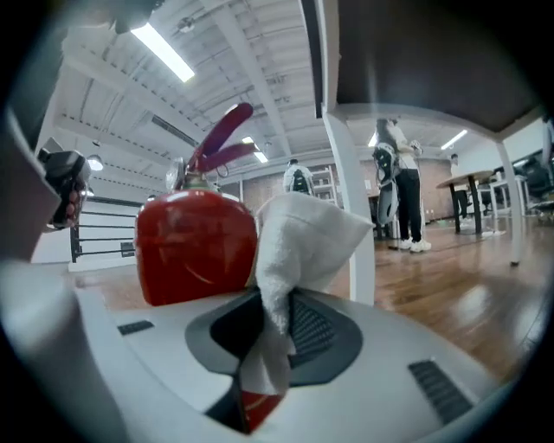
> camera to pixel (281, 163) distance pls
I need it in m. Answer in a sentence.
That's 4.42 metres.
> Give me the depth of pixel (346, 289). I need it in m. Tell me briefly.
Approximately 0.63 metres.
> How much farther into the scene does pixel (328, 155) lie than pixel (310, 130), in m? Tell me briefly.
Around 0.76 metres, I think.
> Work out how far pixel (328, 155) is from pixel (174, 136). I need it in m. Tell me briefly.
4.55 metres or so.
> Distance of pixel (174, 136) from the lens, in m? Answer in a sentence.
Its depth is about 2.32 metres.
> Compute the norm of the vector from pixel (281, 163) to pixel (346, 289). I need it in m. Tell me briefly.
Looks like 4.47 metres.
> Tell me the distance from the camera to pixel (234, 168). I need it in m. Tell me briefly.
4.47 metres, roughly.
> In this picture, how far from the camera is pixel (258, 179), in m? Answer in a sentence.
The camera is 4.74 metres from pixel (258, 179).
